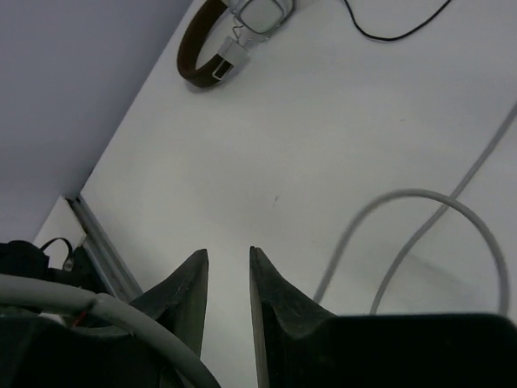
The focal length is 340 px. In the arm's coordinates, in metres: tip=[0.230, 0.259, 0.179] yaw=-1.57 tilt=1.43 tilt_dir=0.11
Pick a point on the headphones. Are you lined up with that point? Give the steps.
Headphones: pixel (259, 16)
Where the gripper would land, going straight down: (364, 317)
Error right in the image ≈ -0.041 m
Error up in the image ≈ 0.352 m
Image right, in the arm's axes = (cos(yaw), sin(yaw)) = (cos(-1.57), sin(-1.57)) = (0.001, -1.000)
Image up, in the arm's axes = (-sin(yaw), cos(yaw)) = (1.000, 0.001)
Move = error right × image right + error up × image up = -0.041 × (0.001, -1.000) + 0.352 × (1.000, 0.001) = (0.352, 0.041) m
New position = tip + move = (0.230, 0.259) + (0.352, 0.041) = (0.582, 0.300) m
Length of the move = √(0.352² + 0.041²) = 0.354 m
Lined up (within 0.02 m)? 0.354 ≥ 0.02, so no
